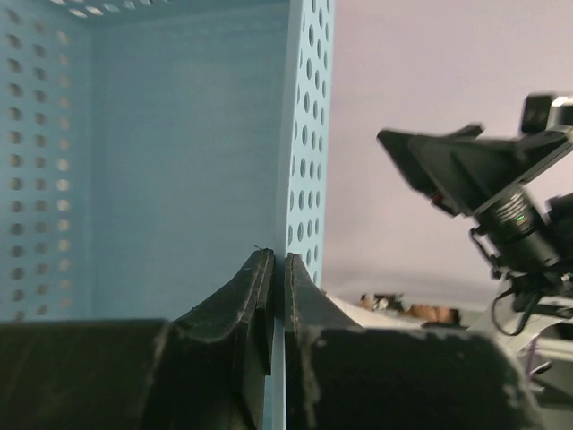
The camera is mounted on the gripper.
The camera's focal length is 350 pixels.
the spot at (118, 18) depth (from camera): 23.4 centimeters.
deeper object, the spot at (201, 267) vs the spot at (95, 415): The spot at (201, 267).
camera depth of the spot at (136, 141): 24.1 centimeters.
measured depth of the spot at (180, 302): 23.6 centimeters.
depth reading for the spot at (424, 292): 97.6 centimeters.
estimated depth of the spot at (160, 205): 23.8 centimeters.
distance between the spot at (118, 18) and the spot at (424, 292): 95.4 centimeters.
